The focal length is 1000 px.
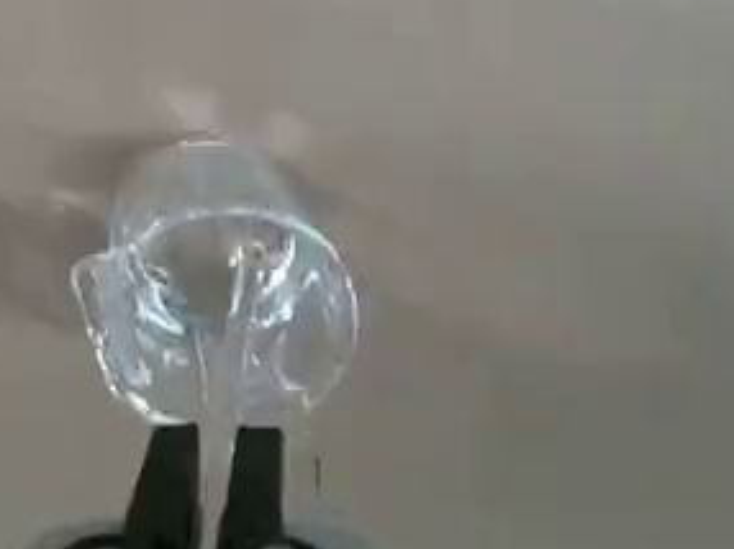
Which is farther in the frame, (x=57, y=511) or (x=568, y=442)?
(x=568, y=442)

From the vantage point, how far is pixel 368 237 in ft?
0.980

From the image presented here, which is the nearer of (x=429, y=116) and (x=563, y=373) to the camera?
(x=429, y=116)

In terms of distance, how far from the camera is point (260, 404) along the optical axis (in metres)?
0.235

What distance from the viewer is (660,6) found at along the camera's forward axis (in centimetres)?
29.2

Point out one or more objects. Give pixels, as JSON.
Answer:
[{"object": "thin clear rod", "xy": [211, 391]}, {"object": "beaker", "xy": [211, 309]}]

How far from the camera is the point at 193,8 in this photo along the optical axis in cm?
26.2

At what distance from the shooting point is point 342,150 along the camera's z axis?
0.287 m

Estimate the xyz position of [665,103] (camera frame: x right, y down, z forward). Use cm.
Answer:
(8.9, -5.2, 30.4)

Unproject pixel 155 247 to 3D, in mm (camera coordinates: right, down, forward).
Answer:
(-50, -6, 232)

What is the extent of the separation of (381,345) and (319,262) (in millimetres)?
82

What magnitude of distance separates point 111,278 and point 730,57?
0.196 meters

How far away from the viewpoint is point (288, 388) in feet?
0.782

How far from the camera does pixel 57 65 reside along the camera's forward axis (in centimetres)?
25.9

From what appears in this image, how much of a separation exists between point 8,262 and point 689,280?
0.210 meters

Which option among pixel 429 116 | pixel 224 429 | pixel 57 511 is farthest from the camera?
pixel 57 511

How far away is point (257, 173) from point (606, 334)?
0.416ft

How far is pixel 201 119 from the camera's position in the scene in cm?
27.4
